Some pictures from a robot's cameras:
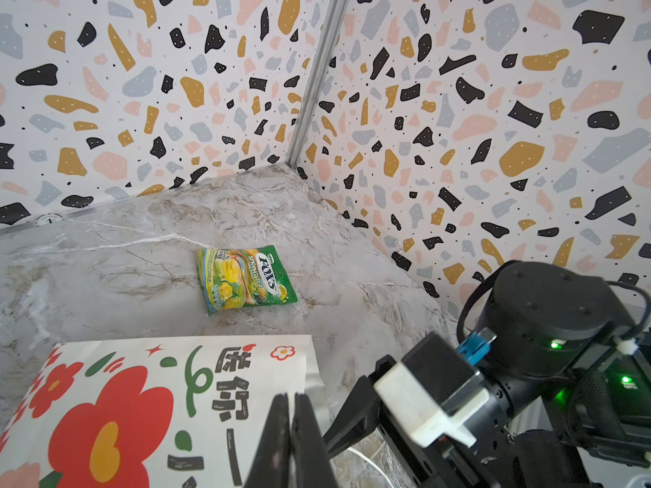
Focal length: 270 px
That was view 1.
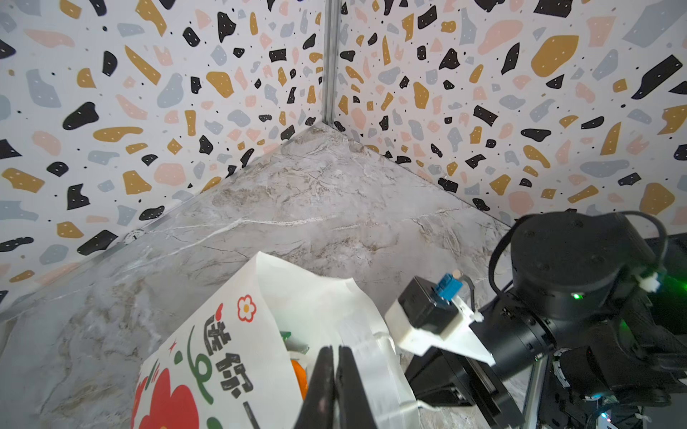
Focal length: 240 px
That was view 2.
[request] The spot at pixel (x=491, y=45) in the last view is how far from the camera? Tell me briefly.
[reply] Estimated at 484 mm.
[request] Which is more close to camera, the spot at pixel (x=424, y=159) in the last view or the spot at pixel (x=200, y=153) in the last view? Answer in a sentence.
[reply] The spot at pixel (x=200, y=153) in the last view is nearer the lens.
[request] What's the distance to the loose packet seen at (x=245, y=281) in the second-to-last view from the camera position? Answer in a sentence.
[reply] The depth is 465 mm.
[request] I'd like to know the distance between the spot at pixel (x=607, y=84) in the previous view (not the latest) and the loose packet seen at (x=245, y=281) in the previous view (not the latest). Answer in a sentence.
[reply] My estimate is 644 mm.
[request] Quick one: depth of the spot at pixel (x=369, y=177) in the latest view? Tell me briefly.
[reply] Around 645 mm.
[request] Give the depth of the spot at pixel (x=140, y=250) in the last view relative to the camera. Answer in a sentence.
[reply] I'd say 463 mm.
